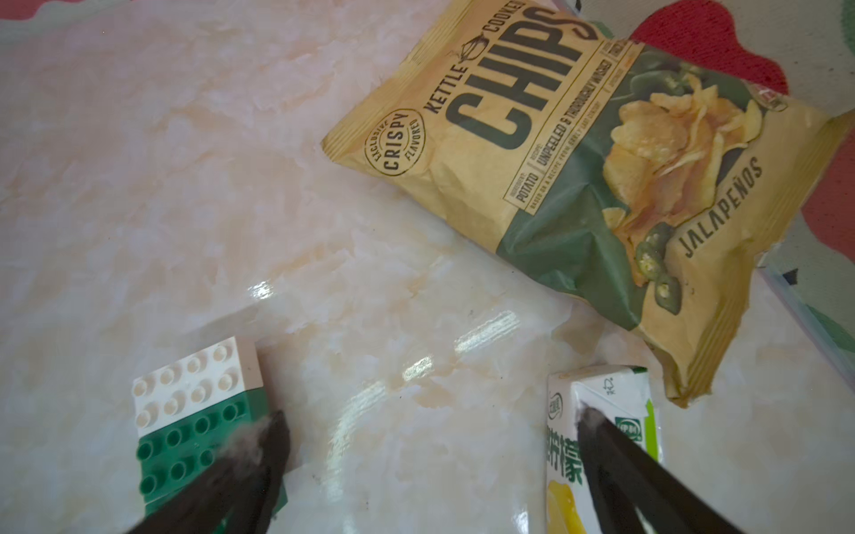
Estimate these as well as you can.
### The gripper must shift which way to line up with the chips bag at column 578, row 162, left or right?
right

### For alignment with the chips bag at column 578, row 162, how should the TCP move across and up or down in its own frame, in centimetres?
right 8.3 centimeters, then up 6.1 centimeters

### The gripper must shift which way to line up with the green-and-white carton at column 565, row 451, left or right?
right

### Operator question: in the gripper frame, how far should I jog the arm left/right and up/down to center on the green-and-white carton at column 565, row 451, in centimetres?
right 7.5 centimeters, then down 6.9 centimeters

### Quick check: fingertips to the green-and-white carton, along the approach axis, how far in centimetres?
4.1 centimeters

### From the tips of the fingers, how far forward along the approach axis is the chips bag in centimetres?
10.9 centimeters

